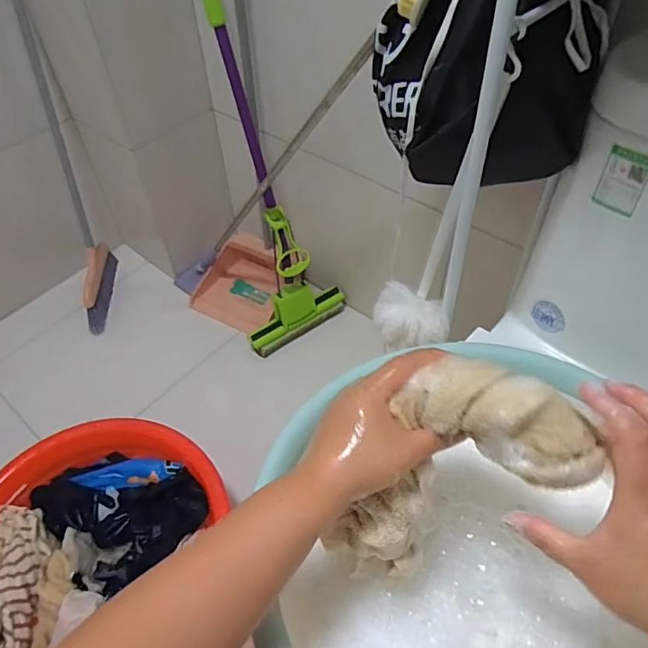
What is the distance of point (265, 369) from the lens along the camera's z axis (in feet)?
4.315

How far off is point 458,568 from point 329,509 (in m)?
0.184

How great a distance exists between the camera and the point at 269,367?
51.88 inches

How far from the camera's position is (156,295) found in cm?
149.0

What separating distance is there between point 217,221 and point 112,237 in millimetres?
324

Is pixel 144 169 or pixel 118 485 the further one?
pixel 144 169

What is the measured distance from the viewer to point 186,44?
1.210 m

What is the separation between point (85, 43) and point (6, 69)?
1.061ft

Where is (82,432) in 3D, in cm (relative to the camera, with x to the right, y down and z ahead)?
(-46.6, 21.0, 95.1)

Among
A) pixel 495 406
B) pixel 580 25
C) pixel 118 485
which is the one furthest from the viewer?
pixel 118 485

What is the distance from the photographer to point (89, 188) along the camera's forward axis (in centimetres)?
146.6

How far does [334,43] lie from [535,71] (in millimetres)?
671

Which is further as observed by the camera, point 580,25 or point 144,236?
point 144,236

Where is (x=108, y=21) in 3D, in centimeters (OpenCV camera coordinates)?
(-44.4, -61.5, 106.4)

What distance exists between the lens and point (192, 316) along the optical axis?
5.131 feet

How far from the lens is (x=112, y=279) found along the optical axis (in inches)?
57.81

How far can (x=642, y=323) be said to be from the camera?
24.91 inches

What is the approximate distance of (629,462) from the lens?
29.9cm

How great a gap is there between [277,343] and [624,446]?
40.37 inches

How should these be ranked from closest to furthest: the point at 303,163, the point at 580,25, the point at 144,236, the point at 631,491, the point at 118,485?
1. the point at 631,491
2. the point at 580,25
3. the point at 118,485
4. the point at 303,163
5. the point at 144,236

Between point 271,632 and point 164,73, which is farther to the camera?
point 164,73

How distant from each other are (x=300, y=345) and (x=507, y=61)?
2.995 ft

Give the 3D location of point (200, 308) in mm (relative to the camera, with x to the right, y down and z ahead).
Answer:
(-342, -39, 1391)
